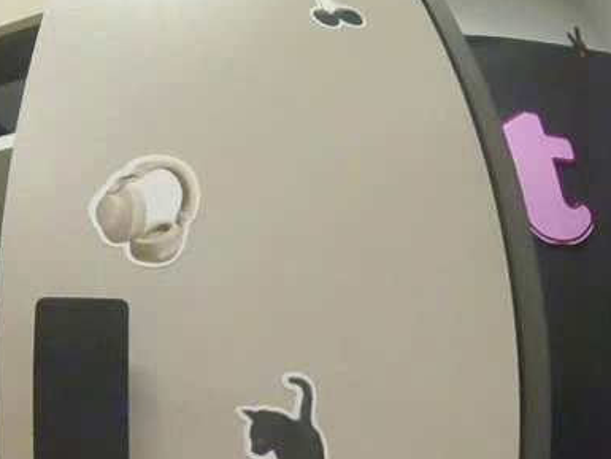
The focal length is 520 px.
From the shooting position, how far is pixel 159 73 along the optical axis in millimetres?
287

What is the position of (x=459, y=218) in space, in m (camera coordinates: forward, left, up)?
(0.269, -0.084, 0.010)

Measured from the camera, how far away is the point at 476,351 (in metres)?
0.24

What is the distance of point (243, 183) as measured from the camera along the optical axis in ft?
0.86

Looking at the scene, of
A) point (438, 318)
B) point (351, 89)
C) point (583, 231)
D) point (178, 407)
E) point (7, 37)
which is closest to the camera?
point (178, 407)

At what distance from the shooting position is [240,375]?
0.22 meters

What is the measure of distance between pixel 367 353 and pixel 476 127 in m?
0.17

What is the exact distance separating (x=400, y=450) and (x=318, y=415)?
46 mm

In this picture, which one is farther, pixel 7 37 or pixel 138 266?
pixel 7 37

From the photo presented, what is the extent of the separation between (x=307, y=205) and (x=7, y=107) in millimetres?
496

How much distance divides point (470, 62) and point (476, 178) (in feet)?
0.36

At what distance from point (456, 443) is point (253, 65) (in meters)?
0.26

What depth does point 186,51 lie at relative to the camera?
297mm

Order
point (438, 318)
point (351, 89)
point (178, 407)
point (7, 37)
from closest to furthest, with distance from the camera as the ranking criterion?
point (178, 407) → point (438, 318) → point (351, 89) → point (7, 37)

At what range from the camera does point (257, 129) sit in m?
0.28

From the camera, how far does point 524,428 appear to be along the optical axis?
0.747 ft

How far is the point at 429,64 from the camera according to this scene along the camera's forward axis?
0.32 meters

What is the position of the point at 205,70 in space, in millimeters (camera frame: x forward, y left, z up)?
(291, 54, 111)

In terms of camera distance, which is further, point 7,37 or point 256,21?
point 7,37

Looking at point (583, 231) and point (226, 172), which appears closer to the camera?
point (226, 172)

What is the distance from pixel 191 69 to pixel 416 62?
142 millimetres

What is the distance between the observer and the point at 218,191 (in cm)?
25.9

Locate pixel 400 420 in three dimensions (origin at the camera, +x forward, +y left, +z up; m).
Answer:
(0.223, -0.049, -0.099)
